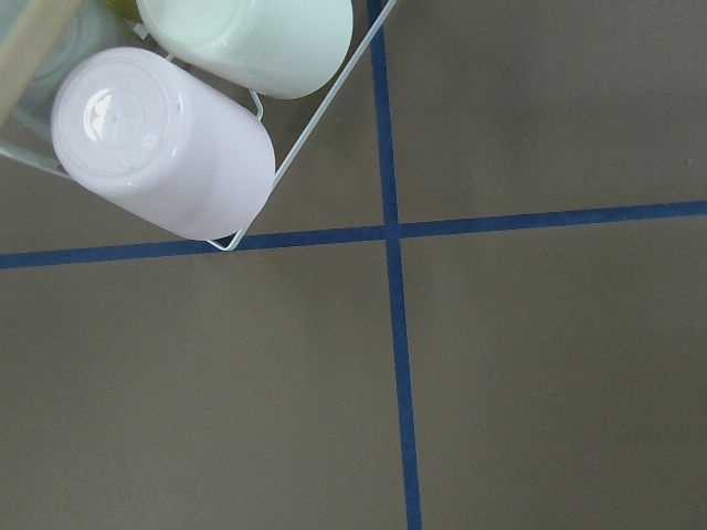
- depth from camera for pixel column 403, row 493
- 0.350 m.
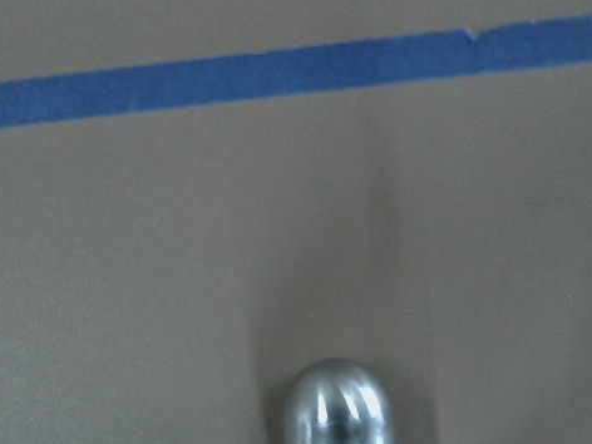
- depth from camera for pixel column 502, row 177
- 0.132 m.
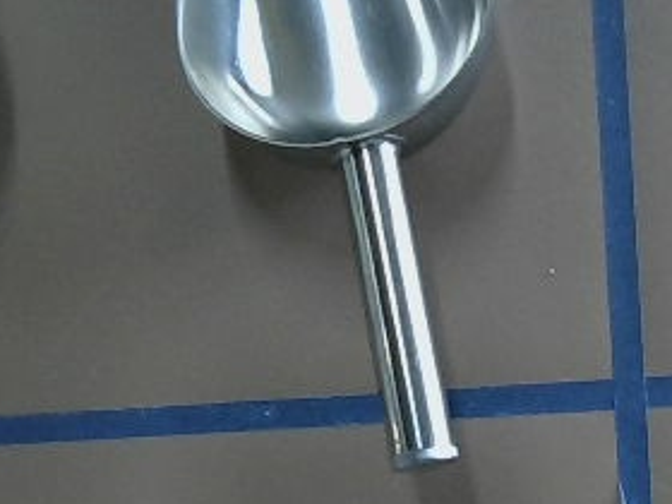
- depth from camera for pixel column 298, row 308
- 0.371 m.
